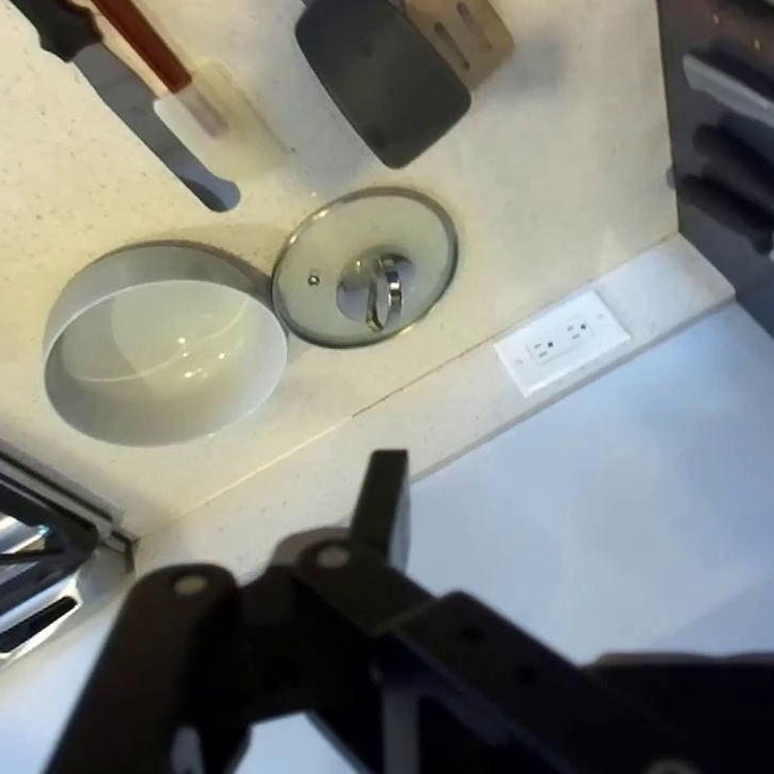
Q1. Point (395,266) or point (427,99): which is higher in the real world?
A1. point (427,99)

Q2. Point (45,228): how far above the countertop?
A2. 0.000 metres

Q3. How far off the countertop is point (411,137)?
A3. 0.058 metres

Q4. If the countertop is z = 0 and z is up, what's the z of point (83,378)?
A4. 0.020 metres

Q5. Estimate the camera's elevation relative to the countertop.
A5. 0.504 metres

